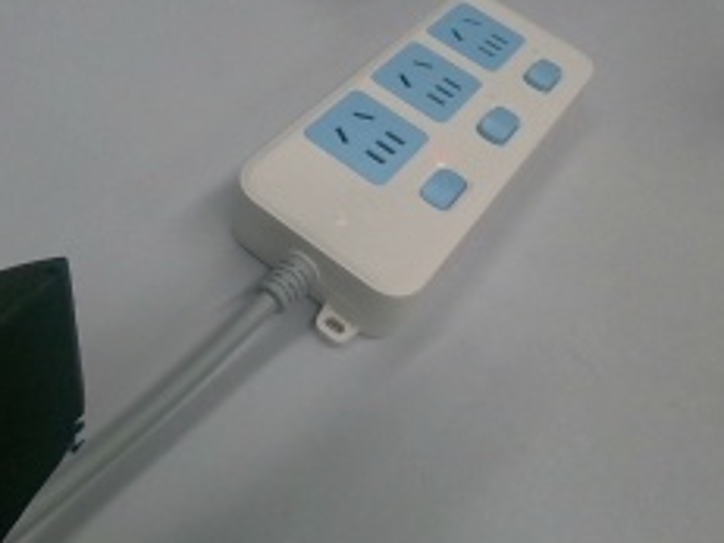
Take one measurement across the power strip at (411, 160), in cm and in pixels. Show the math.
True span ≈ 7.1 cm
Endpoints: (329, 95), (481, 216)
Span in pixels = √((481 - 329)² + (216 - 95)²) = 194 px
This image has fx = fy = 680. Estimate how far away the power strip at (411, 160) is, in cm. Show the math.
Distance from the camera = focal length · true span / span in pixels = 680 · 7.1 / 194 = 24.9 cm
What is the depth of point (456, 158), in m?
0.24
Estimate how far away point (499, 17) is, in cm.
30.2
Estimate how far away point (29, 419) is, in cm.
7.5
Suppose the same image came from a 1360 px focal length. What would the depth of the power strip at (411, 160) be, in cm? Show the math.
Distance from the camera = focal length · true span / span in pixels = 1360 · 7.1 / 194 = 49.8 cm
